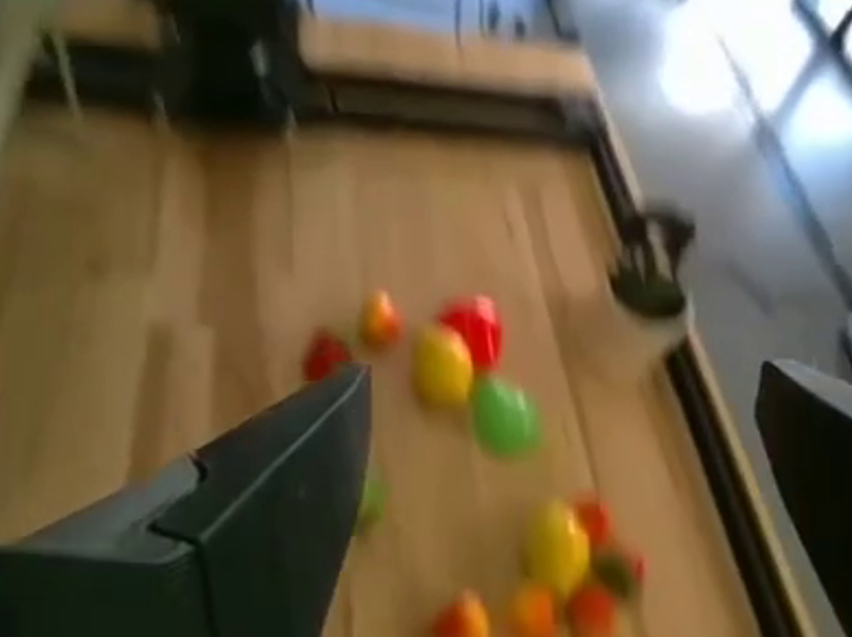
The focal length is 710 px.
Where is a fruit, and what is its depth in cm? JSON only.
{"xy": [557, 541], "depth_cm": 44.8}
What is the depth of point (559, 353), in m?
0.586
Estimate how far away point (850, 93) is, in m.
2.943
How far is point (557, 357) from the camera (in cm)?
58.2
